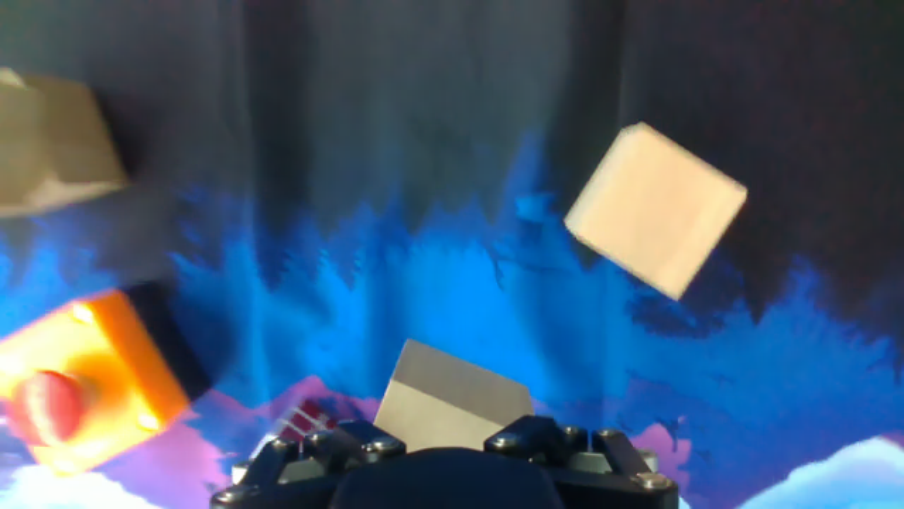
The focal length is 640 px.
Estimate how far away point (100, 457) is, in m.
0.369
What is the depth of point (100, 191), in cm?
40.4
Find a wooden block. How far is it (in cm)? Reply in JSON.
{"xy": [61, 167], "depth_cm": 33.9}
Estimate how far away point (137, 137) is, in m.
0.405
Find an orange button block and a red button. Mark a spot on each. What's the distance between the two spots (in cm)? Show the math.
Orange button block: at (89, 344), depth: about 35.4 cm
Red button: at (48, 396), depth: about 33.8 cm
Offset across the image: about 2.8 cm
Depth offset = 35.4 - 33.8 = 1.6 cm
Distance = sqrt(offset across the image^2 + depth offset^2) = sqrt(2.8^2 + 1.6^2) = 3.2 cm
